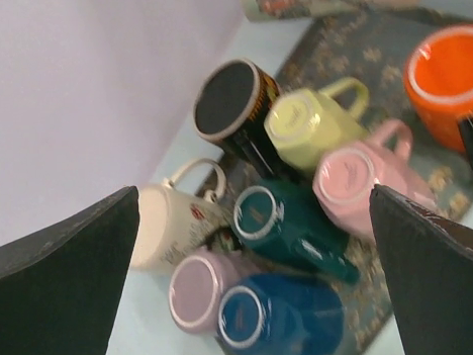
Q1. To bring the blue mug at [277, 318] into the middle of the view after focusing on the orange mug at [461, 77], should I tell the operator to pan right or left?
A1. left

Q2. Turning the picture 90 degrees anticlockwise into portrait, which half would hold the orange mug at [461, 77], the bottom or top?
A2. top

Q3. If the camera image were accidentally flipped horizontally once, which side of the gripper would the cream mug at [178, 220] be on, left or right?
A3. right

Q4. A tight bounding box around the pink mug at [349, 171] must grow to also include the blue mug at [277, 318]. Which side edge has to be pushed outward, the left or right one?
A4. left

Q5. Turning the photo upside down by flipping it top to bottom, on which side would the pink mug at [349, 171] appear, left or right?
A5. right

